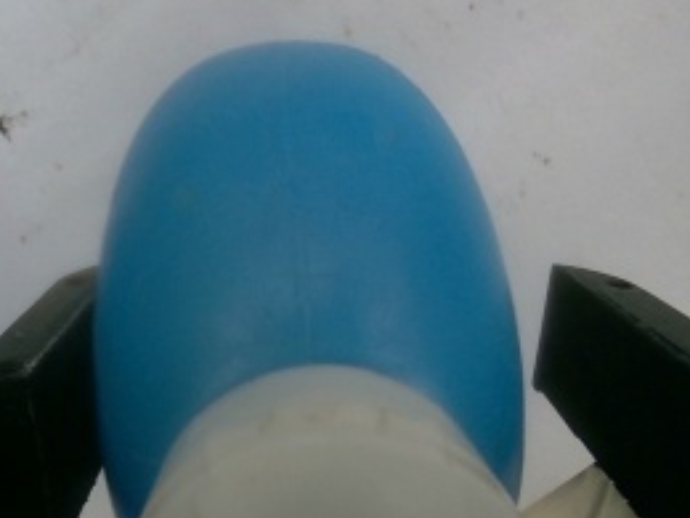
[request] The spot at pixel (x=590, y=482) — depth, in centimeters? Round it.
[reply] 44 cm.
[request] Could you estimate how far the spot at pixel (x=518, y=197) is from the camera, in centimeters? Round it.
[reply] 23 cm.
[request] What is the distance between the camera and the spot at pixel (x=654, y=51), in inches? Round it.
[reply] 9 in.
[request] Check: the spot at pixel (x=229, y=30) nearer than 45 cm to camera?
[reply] Yes.
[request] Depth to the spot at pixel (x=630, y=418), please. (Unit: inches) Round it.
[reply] 4 in.
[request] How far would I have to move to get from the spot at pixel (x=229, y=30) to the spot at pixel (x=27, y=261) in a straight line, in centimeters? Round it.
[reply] 12 cm.
